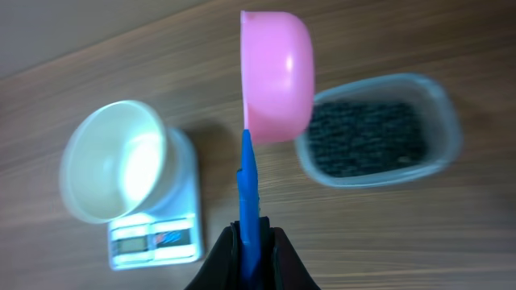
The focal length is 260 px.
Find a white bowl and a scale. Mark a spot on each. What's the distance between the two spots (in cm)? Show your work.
White bowl: pixel (115, 151), depth ≈ 42.0 cm
Scale: pixel (155, 237), depth ≈ 38.9 cm
Offset across the image ≈ 14.8 cm
Depth offset = 42.0 - 38.9 = 3.1 cm
Distance = sqrt(offset across the image^2 + depth offset^2) = sqrt(14.8^2 + 3.1^2) = 15.1 cm
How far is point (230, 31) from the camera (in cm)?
47.9
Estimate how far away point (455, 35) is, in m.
0.360
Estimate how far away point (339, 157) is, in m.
0.300
